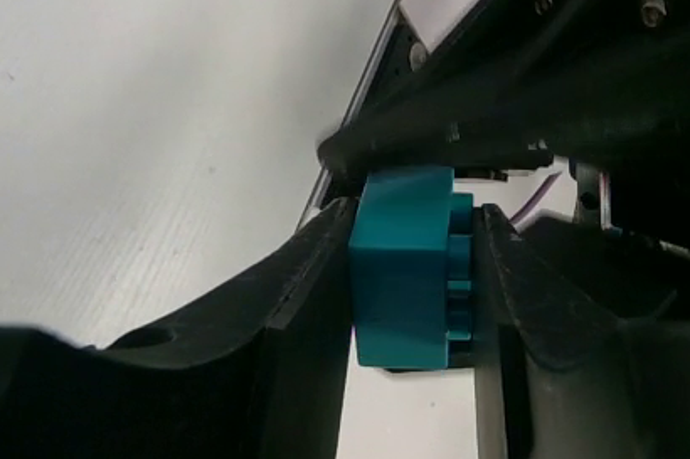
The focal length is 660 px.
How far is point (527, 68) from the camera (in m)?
0.137
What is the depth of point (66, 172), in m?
0.323
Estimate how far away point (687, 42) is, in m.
0.124
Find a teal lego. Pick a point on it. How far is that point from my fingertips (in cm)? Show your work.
Where the fingertips would meet: pixel (409, 215), depth ≈ 14.9 cm
Teal lego: pixel (408, 268), depth ≈ 12.4 cm
Forward = object depth - fingertip depth = 12.4 - 14.9 = -2.5 cm
Right of the fingertips ≈ 0.1 cm
Down from the fingertips ≈ 0.7 cm
Distance = sqrt(forward^2 + right^2 + down^2) = sqrt((-2.5)^2 + 0.1^2 + 0.7^2) = 2.6 cm
